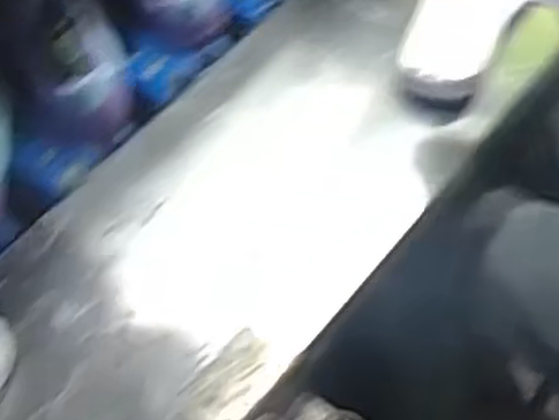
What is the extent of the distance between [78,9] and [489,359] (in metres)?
0.797

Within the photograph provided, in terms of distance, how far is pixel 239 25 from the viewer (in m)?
0.911

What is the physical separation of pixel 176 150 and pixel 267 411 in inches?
10.08

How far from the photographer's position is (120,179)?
0.760 m

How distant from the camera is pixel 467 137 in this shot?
749mm

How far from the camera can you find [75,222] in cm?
73.9

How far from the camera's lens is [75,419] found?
64.1cm

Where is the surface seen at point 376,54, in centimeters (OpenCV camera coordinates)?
(9.0, -14.4, 84.1)

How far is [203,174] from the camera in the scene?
78.2 cm

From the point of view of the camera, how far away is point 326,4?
86.4cm

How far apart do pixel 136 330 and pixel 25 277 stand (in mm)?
98

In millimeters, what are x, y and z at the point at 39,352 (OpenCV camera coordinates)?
(-178, 106, 668)

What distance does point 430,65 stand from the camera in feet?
2.630

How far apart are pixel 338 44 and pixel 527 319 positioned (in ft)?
1.015

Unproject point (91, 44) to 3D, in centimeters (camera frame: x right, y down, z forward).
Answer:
(-16.5, -14.5, 79.5)

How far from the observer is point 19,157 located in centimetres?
80.6
